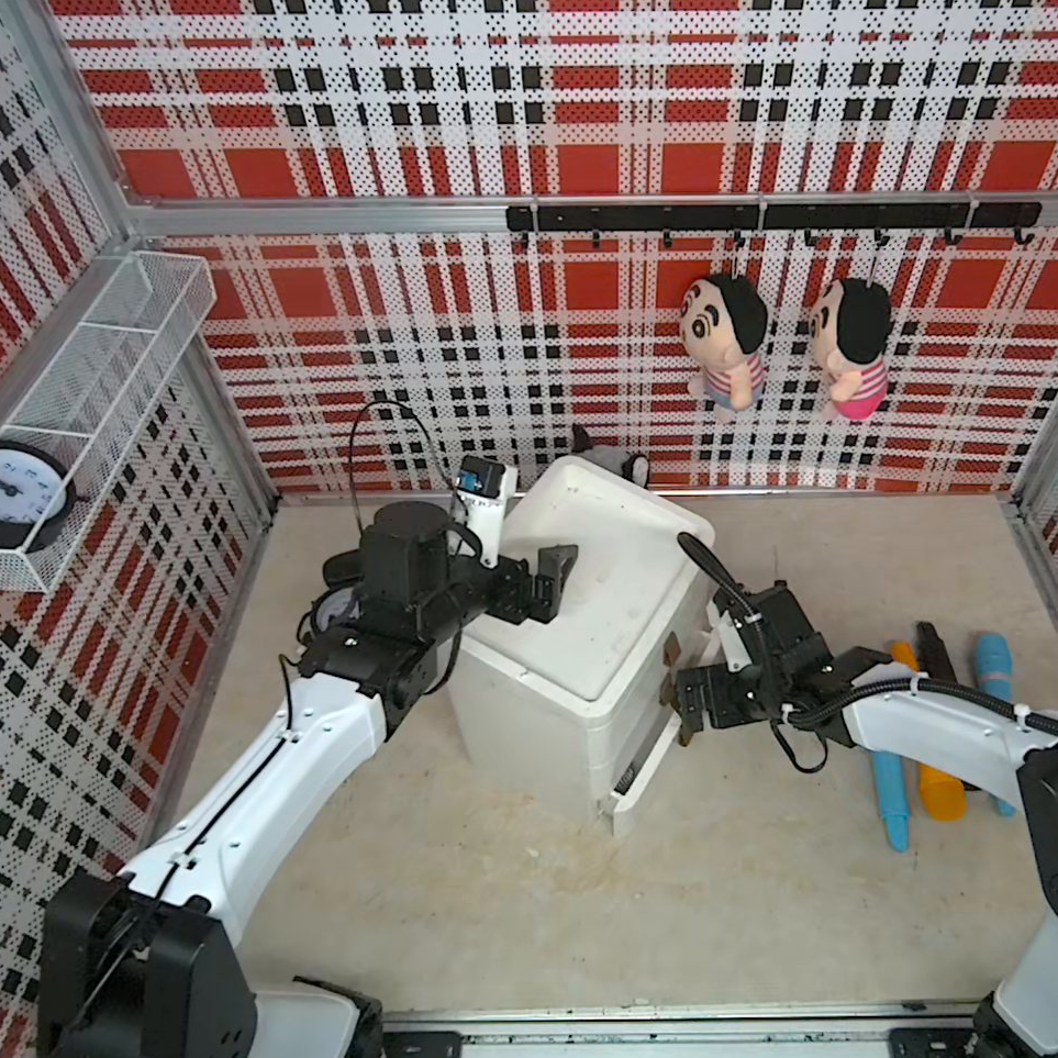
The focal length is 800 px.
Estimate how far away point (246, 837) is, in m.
0.46
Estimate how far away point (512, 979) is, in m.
0.81
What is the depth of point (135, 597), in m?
0.96
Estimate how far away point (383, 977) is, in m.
0.81
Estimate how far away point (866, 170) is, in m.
0.90
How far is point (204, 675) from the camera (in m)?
1.10
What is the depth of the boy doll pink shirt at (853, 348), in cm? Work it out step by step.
Endpoints: (853, 277), (853, 418)
Real size ≈ 16.9 cm
Size in the image = 418 − 277 = 141 px
Depth = focal length × real size / size in the image = 800 × 16.9 / 141 = 95.9 cm
